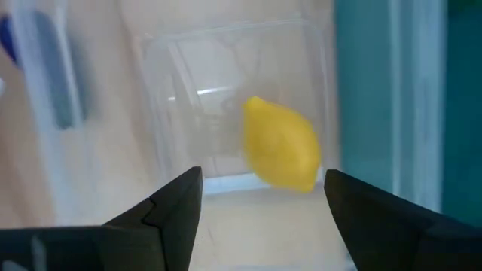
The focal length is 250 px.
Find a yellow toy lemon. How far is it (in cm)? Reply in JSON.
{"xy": [282, 145], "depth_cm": 14.0}
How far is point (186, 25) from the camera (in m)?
0.166
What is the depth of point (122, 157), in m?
0.185
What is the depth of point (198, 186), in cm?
9.1
